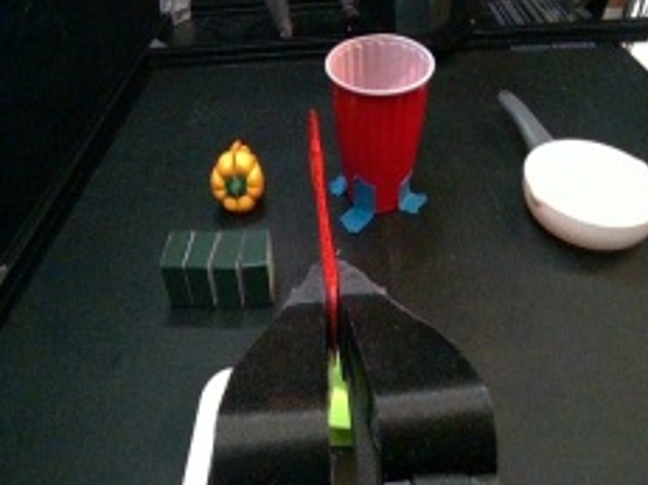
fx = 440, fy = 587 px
will need to grip the cup at (x=399, y=74), how wide is it
Roughly is fine. Tell me briefly.
Maybe 75mm.

Measure how far the yellow pepper toy at (x=237, y=180) and the small green block at (x=256, y=256) are from each other. Roughly is fine. Answer in a sentence.
The distance is about 95mm.

depth of the cup at (x=399, y=74)
Roughly is fine. Tell me briefly.
Roughly 433mm.

